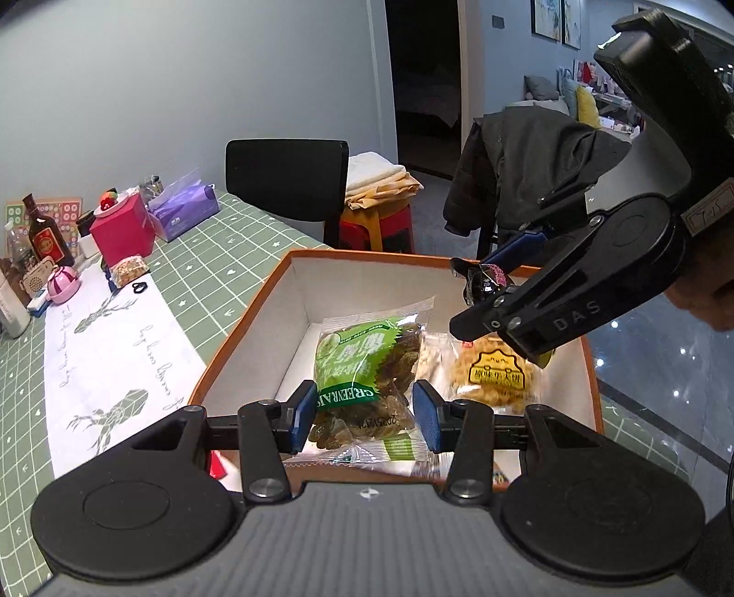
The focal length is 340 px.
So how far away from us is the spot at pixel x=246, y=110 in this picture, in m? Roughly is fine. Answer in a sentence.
The z-distance from the camera to the spot at pixel x=246, y=110 is 0.92 metres.

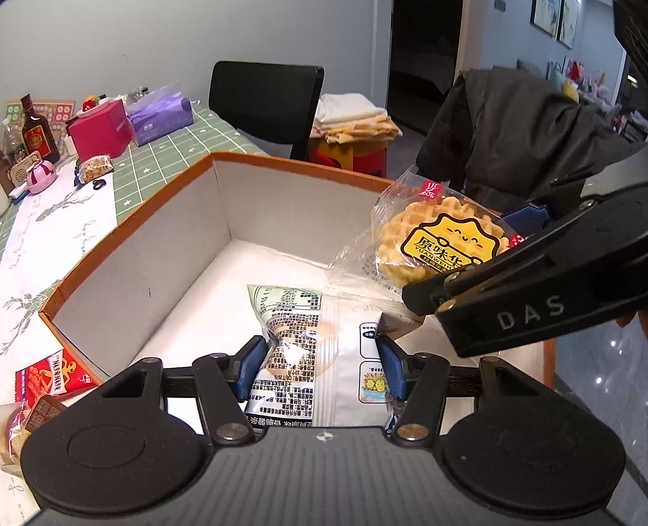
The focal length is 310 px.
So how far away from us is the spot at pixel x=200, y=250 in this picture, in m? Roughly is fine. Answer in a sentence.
The z-distance from the camera to the spot at pixel x=200, y=250 is 0.30 metres.

